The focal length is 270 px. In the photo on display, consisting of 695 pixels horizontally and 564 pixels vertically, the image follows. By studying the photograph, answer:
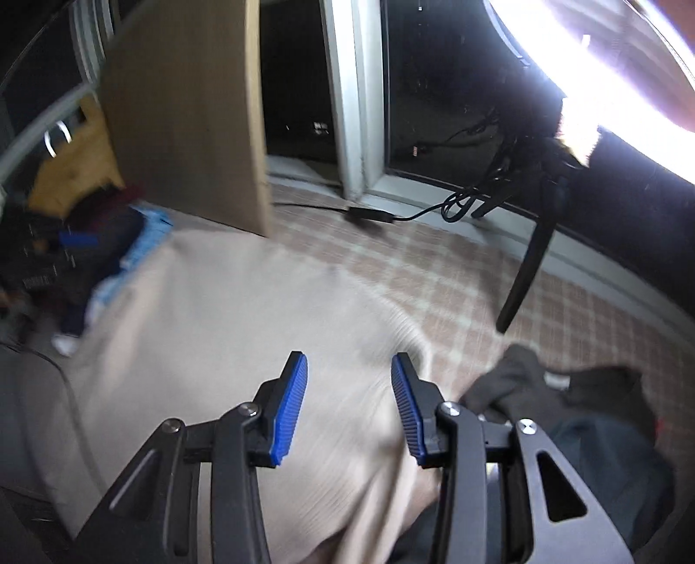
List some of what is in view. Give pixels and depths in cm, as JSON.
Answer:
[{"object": "black stand leg", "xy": [530, 264], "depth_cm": 18.6}]

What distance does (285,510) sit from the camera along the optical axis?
15.9 centimetres

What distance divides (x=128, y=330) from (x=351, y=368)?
30.5 centimetres

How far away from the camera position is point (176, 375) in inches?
9.24

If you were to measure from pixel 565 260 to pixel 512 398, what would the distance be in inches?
8.69

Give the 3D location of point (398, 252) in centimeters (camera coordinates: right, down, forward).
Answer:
(5.9, -4.4, 30.5)

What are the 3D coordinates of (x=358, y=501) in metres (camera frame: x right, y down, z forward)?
(0.008, 0.165, 0.163)

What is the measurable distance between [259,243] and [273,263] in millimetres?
47

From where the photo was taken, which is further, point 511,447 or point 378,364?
point 378,364

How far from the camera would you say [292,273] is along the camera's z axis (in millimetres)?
298

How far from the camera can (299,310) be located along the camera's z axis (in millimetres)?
269

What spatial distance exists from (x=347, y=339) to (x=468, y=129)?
27.2 centimetres

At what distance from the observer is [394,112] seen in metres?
0.280

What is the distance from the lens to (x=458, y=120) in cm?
24.6

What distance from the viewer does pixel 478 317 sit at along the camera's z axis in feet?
0.815

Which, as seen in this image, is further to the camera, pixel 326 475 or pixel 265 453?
pixel 326 475

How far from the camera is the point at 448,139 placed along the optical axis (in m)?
0.274
